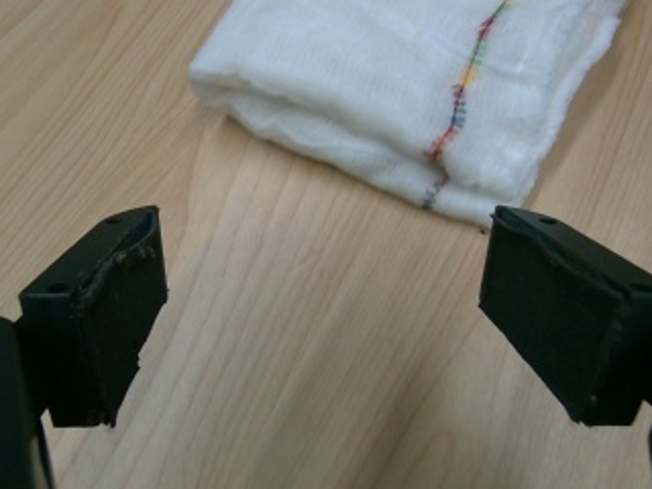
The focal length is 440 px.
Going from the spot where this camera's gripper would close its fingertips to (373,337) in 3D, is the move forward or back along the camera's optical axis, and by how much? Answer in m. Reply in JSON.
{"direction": "forward", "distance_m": 0.030}

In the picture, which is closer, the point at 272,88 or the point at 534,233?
the point at 534,233

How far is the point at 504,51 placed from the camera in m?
0.159

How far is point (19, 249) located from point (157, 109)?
0.084m

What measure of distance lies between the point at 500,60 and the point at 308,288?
0.342 ft

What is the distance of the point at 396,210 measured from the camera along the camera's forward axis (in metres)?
0.162

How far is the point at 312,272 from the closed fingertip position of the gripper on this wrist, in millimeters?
42

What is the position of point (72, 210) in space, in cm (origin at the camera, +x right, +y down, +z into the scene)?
(-10.6, -1.4, 17.7)

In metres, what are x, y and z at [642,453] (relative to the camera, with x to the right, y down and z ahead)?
(0.084, 0.056, 0.124)

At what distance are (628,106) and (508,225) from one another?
12.1 cm

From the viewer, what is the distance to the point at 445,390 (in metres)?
0.135

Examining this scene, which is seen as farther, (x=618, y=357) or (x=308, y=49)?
(x=308, y=49)

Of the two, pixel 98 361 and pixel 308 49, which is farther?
pixel 308 49

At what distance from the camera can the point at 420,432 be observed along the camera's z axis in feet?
0.428

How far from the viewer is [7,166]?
192 millimetres

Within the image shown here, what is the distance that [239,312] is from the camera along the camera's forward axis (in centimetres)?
15.1

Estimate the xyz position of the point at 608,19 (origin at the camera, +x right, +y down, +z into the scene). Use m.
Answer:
(0.102, -0.082, 0.168)

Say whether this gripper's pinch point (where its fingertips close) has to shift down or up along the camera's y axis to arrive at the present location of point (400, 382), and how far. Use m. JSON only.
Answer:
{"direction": "down", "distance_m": 0.034}

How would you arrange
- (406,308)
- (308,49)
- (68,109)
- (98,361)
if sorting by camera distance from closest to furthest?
(98,361) < (406,308) < (308,49) < (68,109)

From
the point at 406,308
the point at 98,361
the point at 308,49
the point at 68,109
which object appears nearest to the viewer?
the point at 98,361

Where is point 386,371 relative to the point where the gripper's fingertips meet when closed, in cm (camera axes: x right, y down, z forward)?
(1.7, 3.2, 2.5)

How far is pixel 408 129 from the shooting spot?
0.505 feet

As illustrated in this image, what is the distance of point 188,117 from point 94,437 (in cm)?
13.2

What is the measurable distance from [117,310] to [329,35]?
136 mm

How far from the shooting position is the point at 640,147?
164 mm

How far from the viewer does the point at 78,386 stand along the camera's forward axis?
0.067 meters

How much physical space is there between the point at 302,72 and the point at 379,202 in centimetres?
5.6
